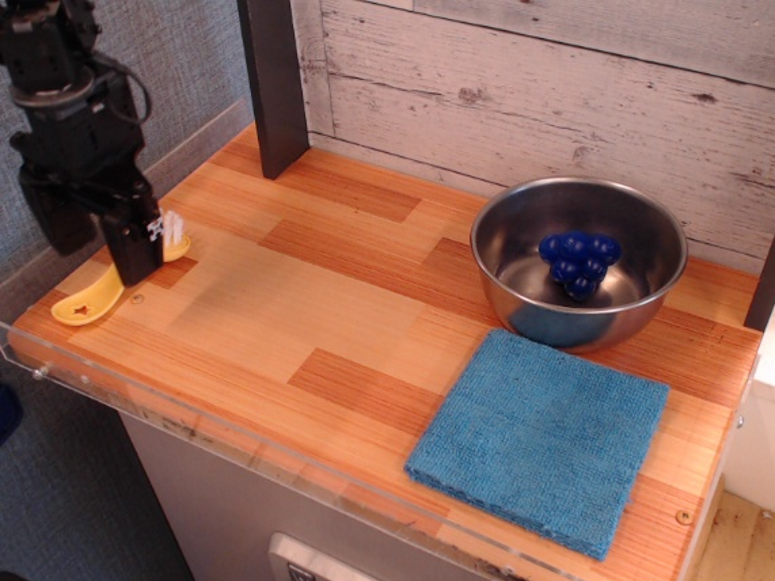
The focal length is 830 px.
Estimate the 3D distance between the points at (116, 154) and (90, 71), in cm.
4.4
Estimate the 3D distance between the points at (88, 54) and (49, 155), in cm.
5.8
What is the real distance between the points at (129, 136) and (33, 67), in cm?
6.2
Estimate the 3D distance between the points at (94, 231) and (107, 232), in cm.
7.2
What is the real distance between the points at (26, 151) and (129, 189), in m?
0.074
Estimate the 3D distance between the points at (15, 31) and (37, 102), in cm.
3.2
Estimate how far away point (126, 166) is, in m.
0.427
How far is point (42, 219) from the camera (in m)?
0.461
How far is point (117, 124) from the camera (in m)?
0.427
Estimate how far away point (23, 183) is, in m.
0.447
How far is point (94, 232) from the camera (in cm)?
49.2
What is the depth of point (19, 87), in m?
0.389
